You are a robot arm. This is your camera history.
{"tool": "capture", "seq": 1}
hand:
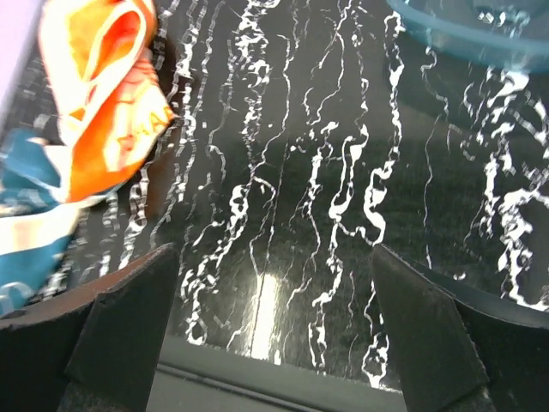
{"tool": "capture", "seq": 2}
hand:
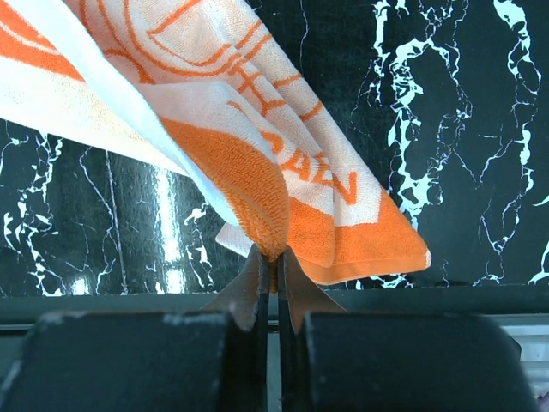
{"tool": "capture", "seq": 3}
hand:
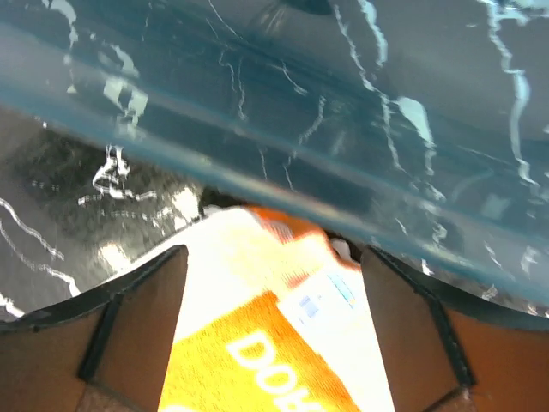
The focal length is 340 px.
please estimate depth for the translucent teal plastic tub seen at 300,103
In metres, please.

0.144 m

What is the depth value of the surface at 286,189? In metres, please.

0.160 m

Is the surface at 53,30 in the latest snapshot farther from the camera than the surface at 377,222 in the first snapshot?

no

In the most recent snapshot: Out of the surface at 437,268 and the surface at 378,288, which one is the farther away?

the surface at 437,268

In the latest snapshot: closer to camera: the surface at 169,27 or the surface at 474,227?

the surface at 169,27

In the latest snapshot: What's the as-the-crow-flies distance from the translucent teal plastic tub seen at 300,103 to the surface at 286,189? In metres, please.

0.040 m

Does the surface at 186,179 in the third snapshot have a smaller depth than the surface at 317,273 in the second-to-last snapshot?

yes

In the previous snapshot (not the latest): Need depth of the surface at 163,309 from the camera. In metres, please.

0.328 m

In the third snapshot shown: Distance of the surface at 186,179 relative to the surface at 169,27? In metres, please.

0.064 m

